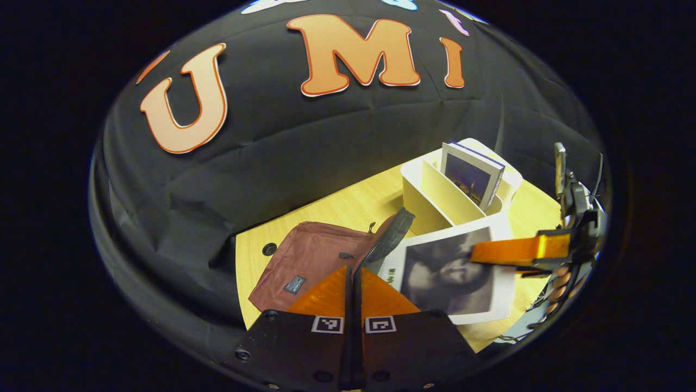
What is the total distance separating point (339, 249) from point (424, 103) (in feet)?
1.872

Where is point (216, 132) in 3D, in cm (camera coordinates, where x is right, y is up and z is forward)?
(-30.5, 18.0, 29.3)

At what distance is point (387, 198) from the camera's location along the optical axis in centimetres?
57.5

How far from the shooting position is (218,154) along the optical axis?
1.102 ft

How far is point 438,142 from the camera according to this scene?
638mm

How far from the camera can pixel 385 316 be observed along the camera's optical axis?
0.071m

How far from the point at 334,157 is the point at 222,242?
521 millimetres

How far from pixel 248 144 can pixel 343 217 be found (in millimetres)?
372

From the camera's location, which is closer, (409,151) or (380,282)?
(380,282)

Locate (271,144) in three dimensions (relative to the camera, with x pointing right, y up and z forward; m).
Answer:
(-0.191, 0.161, 0.392)

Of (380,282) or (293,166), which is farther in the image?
(293,166)

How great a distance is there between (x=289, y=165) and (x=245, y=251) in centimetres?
37.0

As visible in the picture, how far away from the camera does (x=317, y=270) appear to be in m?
0.345

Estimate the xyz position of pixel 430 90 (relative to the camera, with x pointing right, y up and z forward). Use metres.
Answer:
(0.279, 0.412, 0.414)

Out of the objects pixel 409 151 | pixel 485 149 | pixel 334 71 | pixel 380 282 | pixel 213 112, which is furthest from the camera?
pixel 409 151

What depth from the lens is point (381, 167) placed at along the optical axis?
62.6cm

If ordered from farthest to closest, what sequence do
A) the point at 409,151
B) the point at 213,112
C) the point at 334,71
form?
1. the point at 409,151
2. the point at 334,71
3. the point at 213,112

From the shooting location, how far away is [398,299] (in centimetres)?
8.6

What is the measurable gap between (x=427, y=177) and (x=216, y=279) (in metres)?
0.760

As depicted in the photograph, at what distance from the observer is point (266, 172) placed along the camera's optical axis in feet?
1.449

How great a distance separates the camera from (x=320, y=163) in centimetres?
50.8

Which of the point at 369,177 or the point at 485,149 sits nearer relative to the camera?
the point at 485,149

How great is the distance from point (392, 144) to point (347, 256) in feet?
1.438
